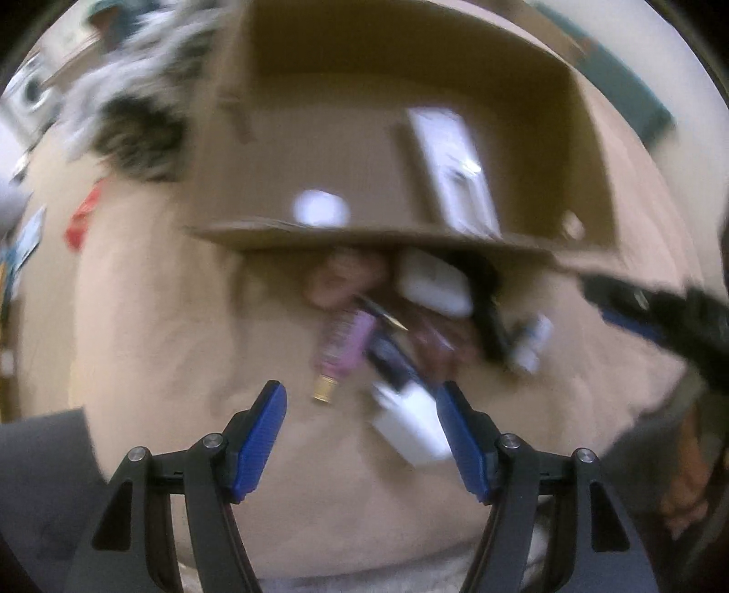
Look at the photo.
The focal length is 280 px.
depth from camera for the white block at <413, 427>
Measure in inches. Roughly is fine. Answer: Roughly 6 in.
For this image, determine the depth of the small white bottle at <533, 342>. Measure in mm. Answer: I'd estimate 188 mm.
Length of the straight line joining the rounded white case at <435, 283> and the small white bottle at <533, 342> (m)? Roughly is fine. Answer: About 0.09 m.
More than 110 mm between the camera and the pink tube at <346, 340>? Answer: Yes.
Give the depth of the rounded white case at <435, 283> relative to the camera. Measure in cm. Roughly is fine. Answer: I'd say 19 cm.
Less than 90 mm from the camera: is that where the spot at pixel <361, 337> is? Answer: No.
